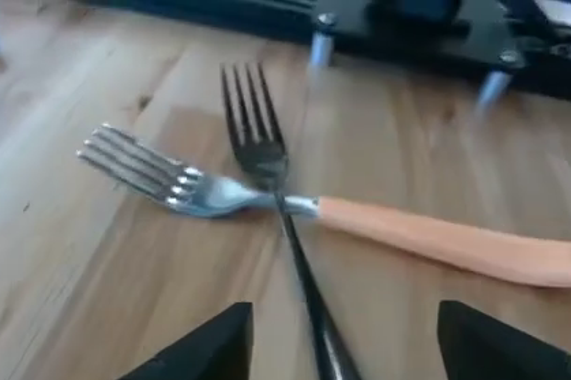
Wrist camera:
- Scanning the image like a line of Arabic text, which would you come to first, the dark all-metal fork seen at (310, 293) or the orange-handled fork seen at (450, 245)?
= the orange-handled fork
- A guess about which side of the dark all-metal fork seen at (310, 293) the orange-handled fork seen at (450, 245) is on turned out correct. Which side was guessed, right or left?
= right
